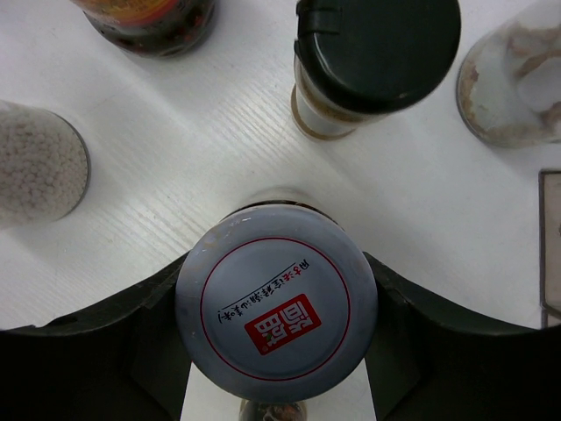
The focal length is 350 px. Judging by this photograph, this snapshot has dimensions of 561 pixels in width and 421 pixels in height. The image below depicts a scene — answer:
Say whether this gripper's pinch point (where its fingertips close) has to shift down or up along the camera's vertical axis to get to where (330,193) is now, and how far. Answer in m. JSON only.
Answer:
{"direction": "up", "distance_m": 0.029}

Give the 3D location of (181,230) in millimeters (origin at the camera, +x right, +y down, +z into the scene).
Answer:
(-54, 12, 194)

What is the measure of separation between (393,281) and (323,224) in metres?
0.027

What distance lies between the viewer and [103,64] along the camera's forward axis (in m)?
0.185

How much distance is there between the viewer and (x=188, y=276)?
0.101 m

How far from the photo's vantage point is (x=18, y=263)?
0.648ft

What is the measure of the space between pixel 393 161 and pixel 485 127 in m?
0.048

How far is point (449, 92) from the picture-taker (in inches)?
7.26

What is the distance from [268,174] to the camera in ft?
0.624

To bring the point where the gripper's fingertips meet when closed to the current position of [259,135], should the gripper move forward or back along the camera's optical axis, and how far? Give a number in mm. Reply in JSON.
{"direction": "forward", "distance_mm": 39}

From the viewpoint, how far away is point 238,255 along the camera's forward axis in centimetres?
9.8

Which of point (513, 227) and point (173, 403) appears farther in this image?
point (513, 227)

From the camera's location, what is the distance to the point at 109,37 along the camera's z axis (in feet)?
0.527

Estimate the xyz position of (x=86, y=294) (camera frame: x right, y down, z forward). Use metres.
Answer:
(-0.111, 0.049, 0.199)

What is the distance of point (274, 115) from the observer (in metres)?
0.187

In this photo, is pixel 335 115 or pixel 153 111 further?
pixel 153 111

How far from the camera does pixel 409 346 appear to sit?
0.079 m

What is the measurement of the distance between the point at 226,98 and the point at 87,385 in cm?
15.5

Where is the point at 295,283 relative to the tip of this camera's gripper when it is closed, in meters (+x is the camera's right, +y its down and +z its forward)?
(0.005, 0.000, -0.051)

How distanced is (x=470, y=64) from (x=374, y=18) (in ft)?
0.388

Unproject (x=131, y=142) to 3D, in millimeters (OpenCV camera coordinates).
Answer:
(-81, -37, 189)

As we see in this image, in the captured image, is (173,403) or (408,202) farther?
(408,202)

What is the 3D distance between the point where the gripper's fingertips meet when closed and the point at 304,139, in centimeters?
7.2

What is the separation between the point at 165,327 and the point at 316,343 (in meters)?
0.044

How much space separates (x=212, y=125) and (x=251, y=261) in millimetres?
112
